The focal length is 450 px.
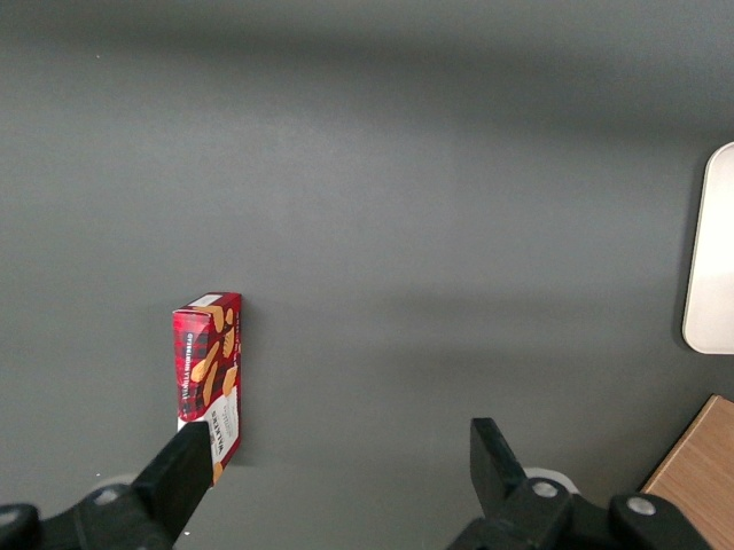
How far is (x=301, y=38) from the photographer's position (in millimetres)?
491

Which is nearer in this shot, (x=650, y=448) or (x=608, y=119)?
(x=608, y=119)

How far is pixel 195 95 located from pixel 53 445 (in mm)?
465

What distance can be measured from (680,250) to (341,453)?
0.486 meters

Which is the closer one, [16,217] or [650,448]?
[16,217]

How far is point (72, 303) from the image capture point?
0.529 metres

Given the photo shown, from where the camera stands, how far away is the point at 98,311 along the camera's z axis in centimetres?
53.0

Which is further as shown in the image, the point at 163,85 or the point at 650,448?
the point at 650,448

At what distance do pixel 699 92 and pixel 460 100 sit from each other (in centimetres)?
27.5

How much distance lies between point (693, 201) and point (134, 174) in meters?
0.656

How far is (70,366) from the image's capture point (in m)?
0.539

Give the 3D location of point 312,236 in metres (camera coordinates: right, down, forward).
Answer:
(-0.068, -0.052, 0.522)

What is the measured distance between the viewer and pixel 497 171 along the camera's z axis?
1.685ft

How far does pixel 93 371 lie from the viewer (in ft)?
1.772

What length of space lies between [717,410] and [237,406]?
59.0 cm

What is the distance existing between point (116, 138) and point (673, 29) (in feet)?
2.098

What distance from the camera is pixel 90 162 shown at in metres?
0.508

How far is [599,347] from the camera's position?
1.796ft

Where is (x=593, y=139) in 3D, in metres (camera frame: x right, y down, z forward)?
(0.258, -0.164, 0.510)

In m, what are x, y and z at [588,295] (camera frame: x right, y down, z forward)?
(0.265, 0.017, 0.537)

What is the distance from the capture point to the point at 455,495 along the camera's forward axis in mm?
581
